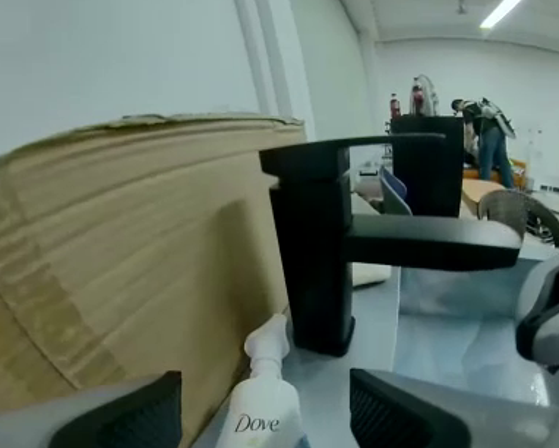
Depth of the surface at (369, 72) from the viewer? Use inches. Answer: ~97.8 inches
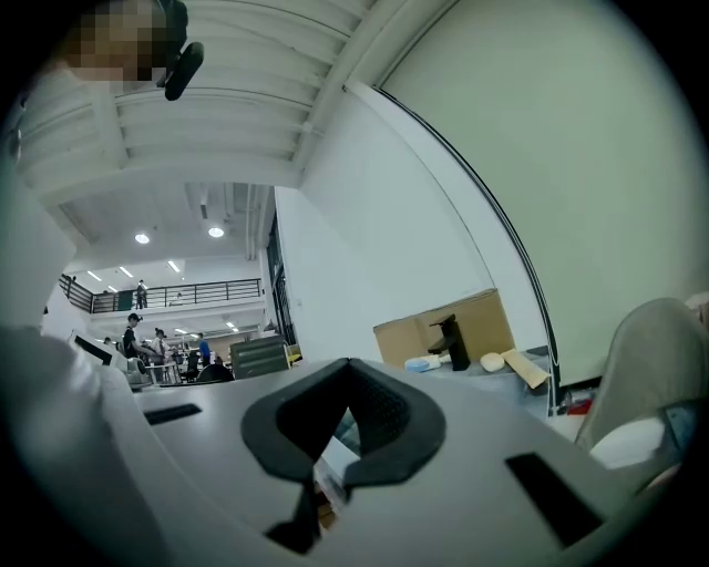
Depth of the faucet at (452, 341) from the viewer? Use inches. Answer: ~16.4 inches
